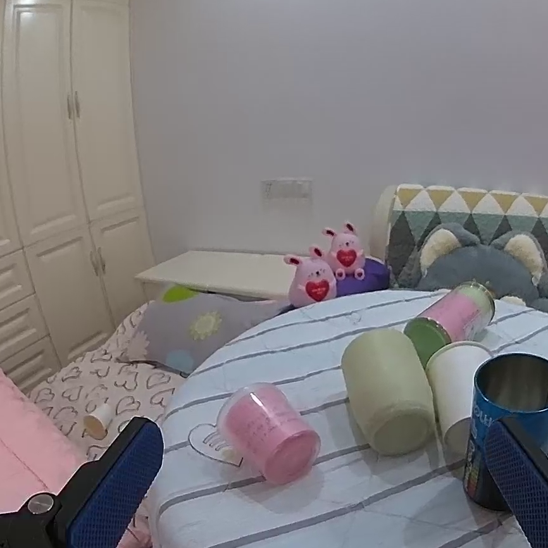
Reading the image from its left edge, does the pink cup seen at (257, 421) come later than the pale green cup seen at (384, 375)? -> No
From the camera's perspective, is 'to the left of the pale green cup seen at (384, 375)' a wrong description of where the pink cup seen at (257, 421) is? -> No
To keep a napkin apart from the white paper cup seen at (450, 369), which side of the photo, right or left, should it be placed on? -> Left
